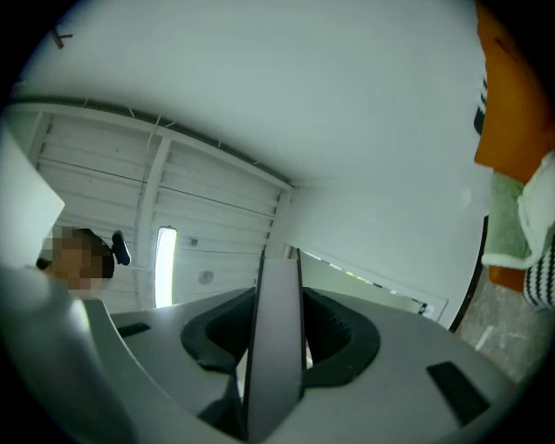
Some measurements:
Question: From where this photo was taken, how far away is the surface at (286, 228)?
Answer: 2.34 m

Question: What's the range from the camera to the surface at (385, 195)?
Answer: 1.28 m

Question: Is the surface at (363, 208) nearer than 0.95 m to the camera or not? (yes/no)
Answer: No

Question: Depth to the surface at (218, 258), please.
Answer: 1.94 m

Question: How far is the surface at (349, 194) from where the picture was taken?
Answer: 1.61 m

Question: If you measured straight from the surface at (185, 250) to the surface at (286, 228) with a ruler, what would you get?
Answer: 1.63 m

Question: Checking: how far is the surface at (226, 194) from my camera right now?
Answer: 1.84 m

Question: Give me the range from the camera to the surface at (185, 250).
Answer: 1.59 m

